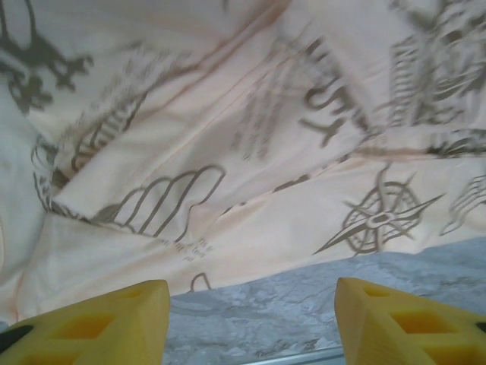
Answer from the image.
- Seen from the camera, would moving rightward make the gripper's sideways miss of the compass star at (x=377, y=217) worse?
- no
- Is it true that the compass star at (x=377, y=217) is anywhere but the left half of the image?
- yes
